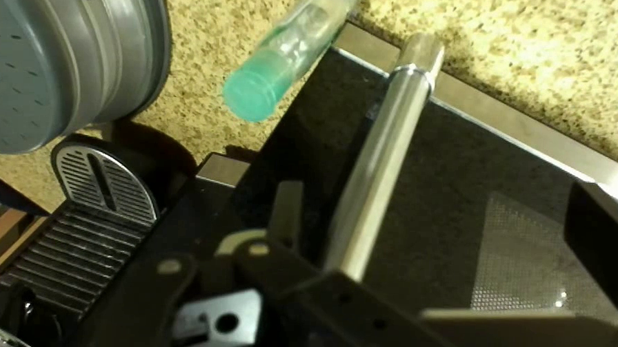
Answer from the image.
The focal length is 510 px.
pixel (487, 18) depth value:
26.5 cm
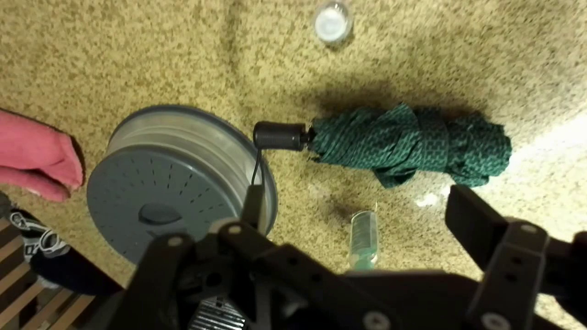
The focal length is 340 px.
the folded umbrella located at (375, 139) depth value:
34.9 cm
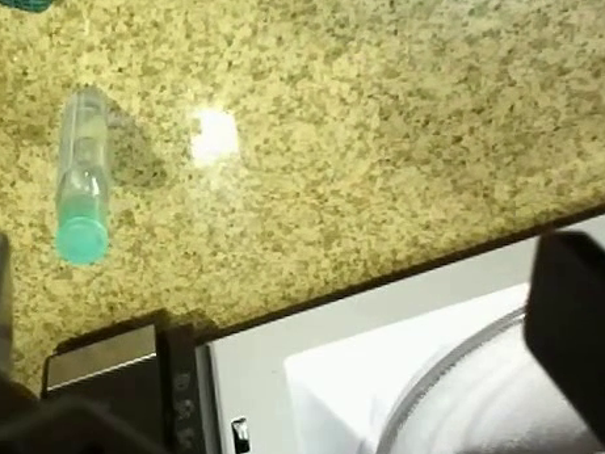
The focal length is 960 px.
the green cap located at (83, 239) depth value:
41.7 cm
